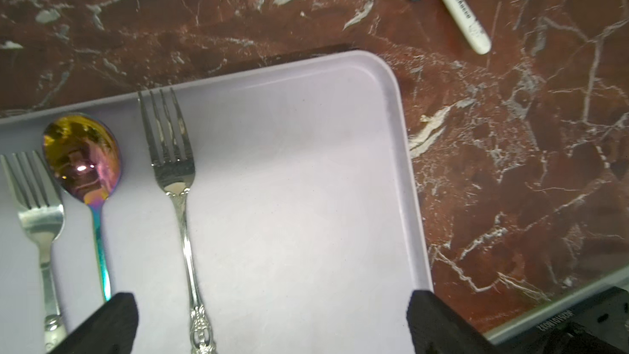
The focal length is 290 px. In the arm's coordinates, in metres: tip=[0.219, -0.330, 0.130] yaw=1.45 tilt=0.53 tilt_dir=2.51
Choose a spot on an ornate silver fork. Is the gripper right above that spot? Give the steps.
Ornate silver fork: at (173, 160)
Going straight down, the gripper lands at: (228, 214)
Error right in the image ≈ -0.036 m
Error up in the image ≈ 0.037 m
Image right, in the arm's axes = (cos(yaw), sin(yaw)) = (cos(1.45), sin(1.45)) = (0.121, 0.993)
Image up, in the arm's axes = (-sin(yaw), cos(yaw)) = (-0.993, 0.121)
Move = error right * image right + error up * image up = -0.036 * (0.121, 0.993) + 0.037 * (-0.993, 0.121) = (-0.041, -0.031) m
Target = tip + move = (0.219, -0.330) + (-0.041, -0.031) = (0.178, -0.361) m
Length of the move = sqrt((-0.041)^2 + (-0.031)^2) = 0.051 m
Lined up (within 0.02 m)? 0.051 >= 0.02, so no
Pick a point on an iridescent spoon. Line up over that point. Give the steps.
Iridescent spoon: at (82, 160)
Going straight down, the gripper lands at: (228, 214)
Error right in the image ≈ -0.083 m
Error up in the image ≈ 0.040 m
Image right, in the arm's axes = (cos(yaw), sin(yaw)) = (cos(1.45), sin(1.45)) = (0.121, 0.993)
Image up, in the arm's axes = (-sin(yaw), cos(yaw)) = (-0.993, 0.121)
Move = error right * image right + error up * image up = -0.083 * (0.121, 0.993) + 0.040 * (-0.993, 0.121) = (-0.050, -0.078) m
Target = tip + move = (0.219, -0.330) + (-0.050, -0.078) = (0.169, -0.408) m
Length of the move = sqrt((-0.050)^2 + (-0.078)^2) = 0.093 m
Lined up to begin with (within 0.02 m)? 0.093 >= 0.02, so no
